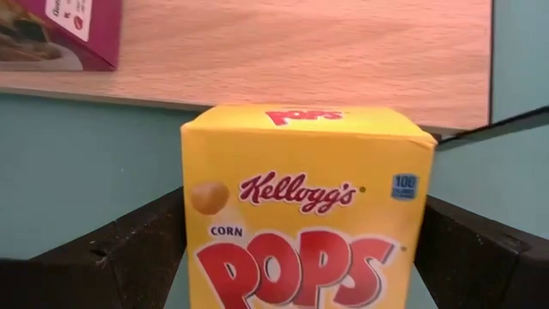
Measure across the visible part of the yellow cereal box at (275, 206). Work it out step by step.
True size ≈ 7.1 cm
Edge pixels: (184, 206), (424, 206)
Size in the image = 424 − 184 = 240 px
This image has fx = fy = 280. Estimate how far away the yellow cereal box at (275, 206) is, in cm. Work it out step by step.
Depth = focal length × true size / size in the image = 280 × 7.1 / 240 = 8.3 cm
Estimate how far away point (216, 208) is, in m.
0.085
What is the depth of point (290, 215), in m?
0.084
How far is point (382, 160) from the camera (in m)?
0.078
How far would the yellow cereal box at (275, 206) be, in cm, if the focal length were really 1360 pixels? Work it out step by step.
Depth = focal length × true size / size in the image = 1360 × 7.1 / 240 = 40.2 cm
